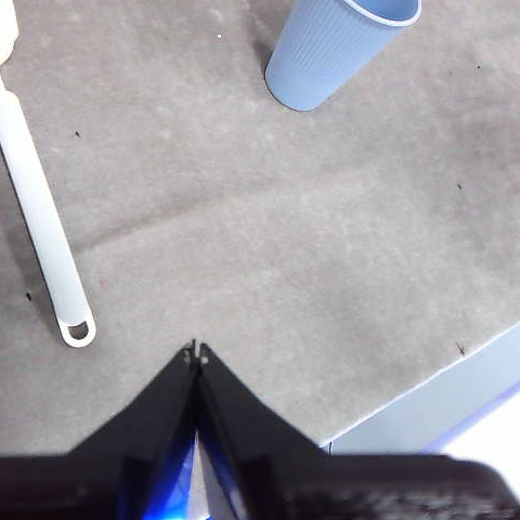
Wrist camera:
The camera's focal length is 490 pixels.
the handle measured length = 0.167 m.
the handle width = 0.018 m.
